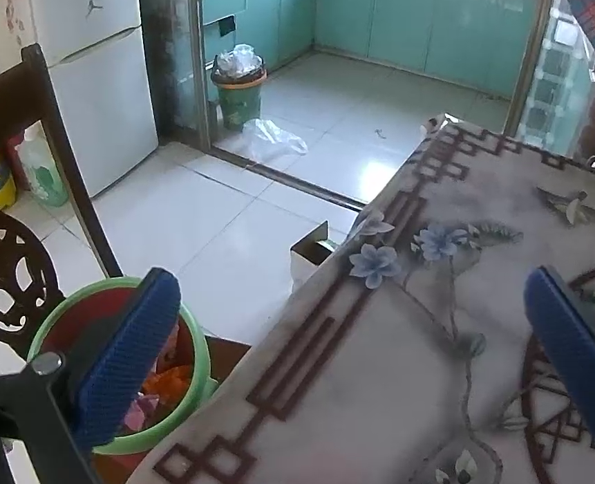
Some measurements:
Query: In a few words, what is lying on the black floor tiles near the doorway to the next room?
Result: The tiles are white; a clear plastic bag.
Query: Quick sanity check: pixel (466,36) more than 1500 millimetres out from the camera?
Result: yes
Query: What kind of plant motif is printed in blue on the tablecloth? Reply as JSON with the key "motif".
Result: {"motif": "flowers"}
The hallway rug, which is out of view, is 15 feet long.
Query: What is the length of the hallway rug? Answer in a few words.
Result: 15 feet
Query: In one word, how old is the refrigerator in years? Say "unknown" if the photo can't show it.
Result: Unknown
